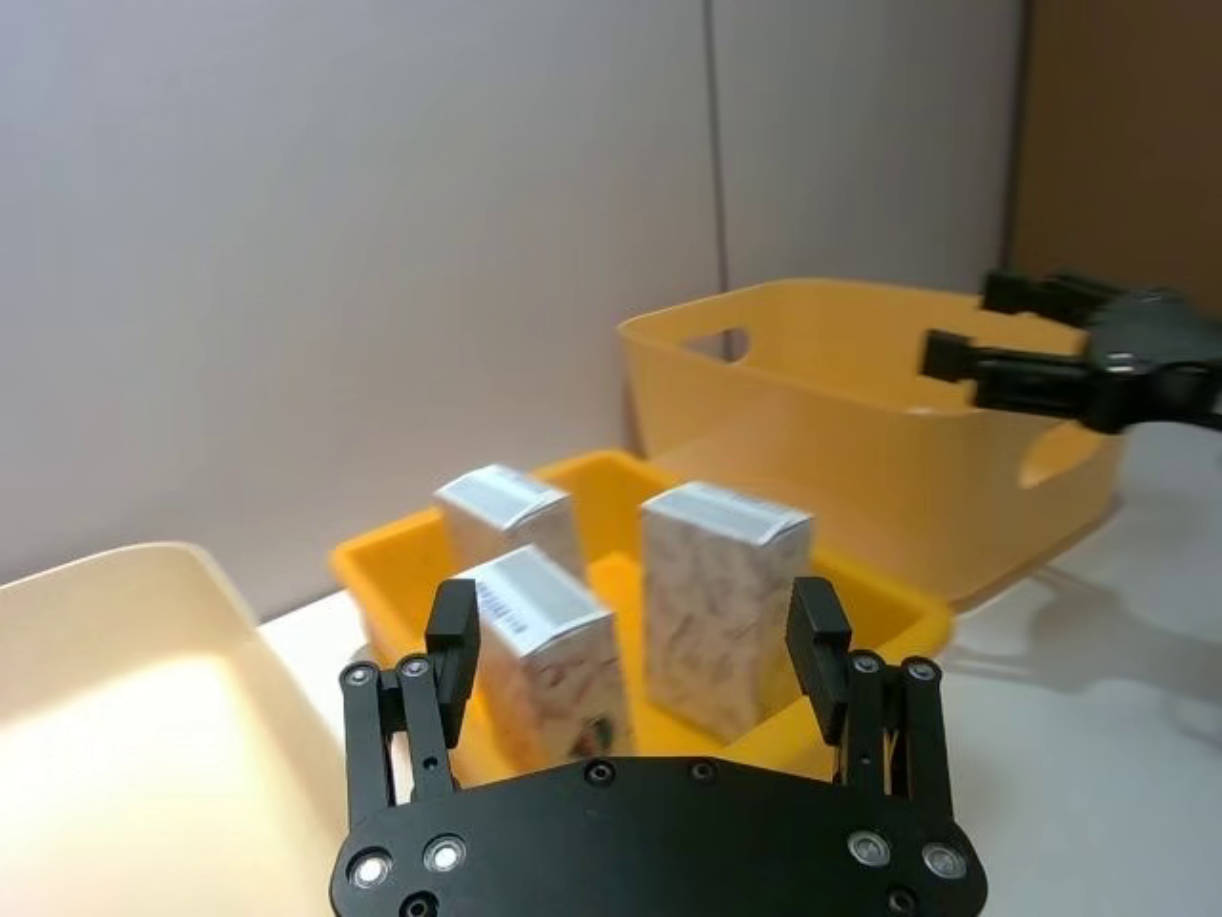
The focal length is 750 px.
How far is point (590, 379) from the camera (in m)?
0.569
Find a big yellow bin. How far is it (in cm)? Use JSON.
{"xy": [951, 495], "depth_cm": 35.9}
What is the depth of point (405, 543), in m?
0.398
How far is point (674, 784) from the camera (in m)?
0.126
